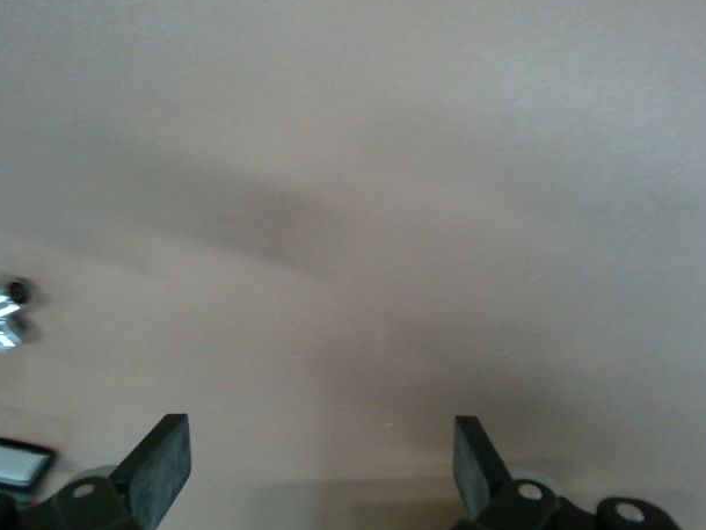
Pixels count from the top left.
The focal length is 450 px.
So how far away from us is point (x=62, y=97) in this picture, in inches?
approx. 8.9 in
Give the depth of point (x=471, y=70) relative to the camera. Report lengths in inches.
approx. 8.7 in
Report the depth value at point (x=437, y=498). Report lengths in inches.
approx. 13.6 in
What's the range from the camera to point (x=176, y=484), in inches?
approx. 5.5 in
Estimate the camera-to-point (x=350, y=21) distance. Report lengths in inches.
approx. 8.3 in
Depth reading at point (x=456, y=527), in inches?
approx. 3.4 in
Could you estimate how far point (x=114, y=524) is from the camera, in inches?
approx. 3.3 in
